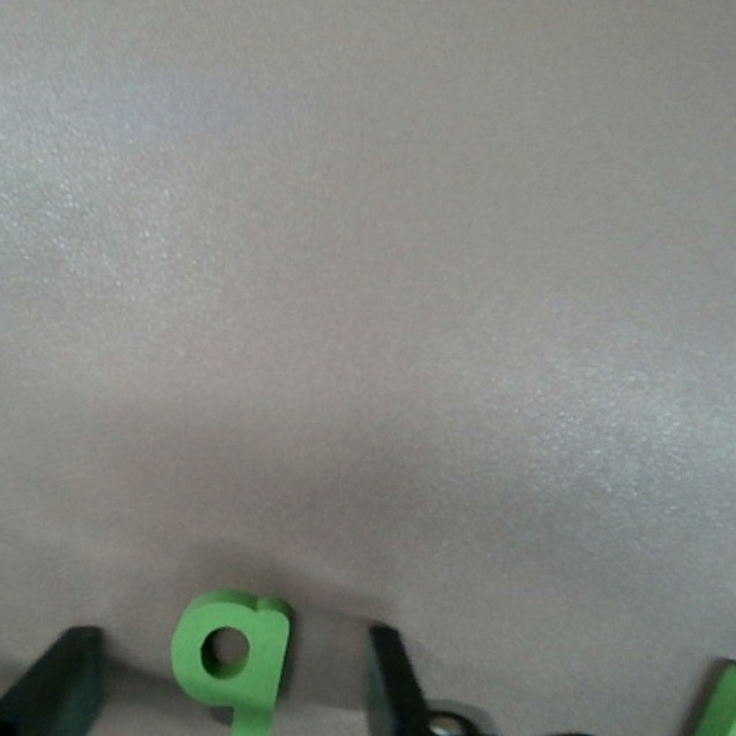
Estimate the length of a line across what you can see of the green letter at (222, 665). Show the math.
True span ≈ 2.4 cm
Opposite edges: (172, 656), (281, 677)
Span in the image = √((281 - 172)² + (677 - 656)²) = 111 px
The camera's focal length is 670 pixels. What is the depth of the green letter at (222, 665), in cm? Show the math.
Distance from the camera = focal length · true span / span in the image = 670 · 2.4 / 111 = 14.5 cm
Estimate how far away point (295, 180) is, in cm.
13.9
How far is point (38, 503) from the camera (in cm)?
14.6
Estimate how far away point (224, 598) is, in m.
0.146
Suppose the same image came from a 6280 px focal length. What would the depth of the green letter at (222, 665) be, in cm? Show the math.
Distance from the camera = focal length · true span / span in the image = 6280 · 2.4 / 111 = 135.8 cm
